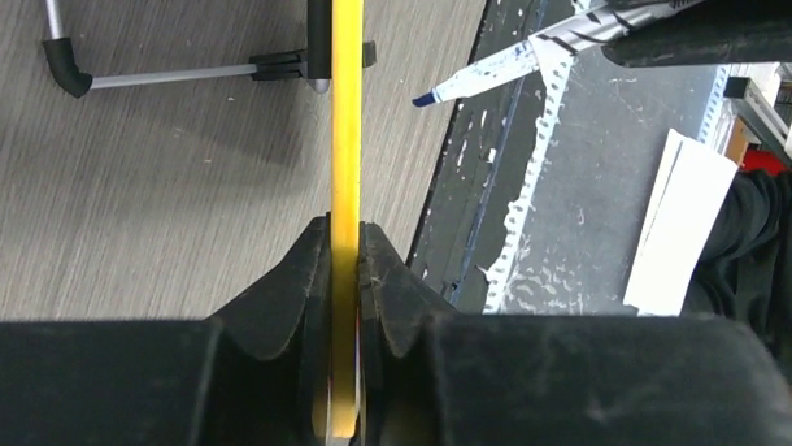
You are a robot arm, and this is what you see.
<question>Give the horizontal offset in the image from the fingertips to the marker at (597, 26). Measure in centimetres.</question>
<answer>6.4cm right</answer>
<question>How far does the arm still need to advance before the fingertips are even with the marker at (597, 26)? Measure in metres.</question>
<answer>0.034m</answer>
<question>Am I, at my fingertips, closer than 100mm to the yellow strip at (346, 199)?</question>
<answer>yes</answer>
